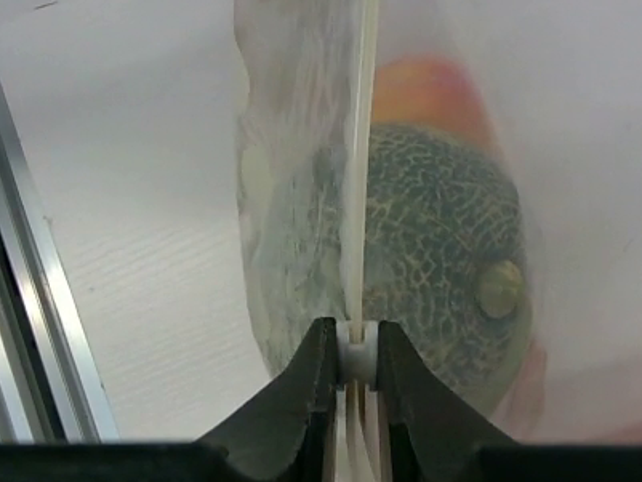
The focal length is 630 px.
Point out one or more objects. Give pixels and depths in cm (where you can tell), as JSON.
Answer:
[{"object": "whitish zipper", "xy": [362, 103]}, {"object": "grey-green netted melon", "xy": [439, 249], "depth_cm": 23.0}, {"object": "orange-peach fruit", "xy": [431, 87], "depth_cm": 38.6}]

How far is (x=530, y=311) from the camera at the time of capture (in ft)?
1.19

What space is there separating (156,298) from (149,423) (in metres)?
0.07

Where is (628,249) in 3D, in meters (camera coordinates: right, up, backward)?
(0.186, -0.005, -0.366)

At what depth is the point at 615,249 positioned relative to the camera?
36.6 cm

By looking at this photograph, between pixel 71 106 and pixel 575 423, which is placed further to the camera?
pixel 71 106

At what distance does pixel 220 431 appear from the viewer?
0.08 metres

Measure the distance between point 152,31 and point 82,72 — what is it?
0.05 meters

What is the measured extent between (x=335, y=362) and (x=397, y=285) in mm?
102

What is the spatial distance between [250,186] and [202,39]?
0.10 m

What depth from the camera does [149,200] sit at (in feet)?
1.27

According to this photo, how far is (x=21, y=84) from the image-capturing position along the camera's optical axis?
406 millimetres

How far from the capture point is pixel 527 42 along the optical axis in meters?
0.40

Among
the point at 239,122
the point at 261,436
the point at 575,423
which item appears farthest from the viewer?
the point at 239,122

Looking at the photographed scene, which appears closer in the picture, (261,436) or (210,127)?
(261,436)

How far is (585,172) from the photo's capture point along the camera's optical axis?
0.38 metres

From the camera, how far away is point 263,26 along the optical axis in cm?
38.8

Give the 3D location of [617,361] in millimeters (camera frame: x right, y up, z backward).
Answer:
(173, -70, -353)
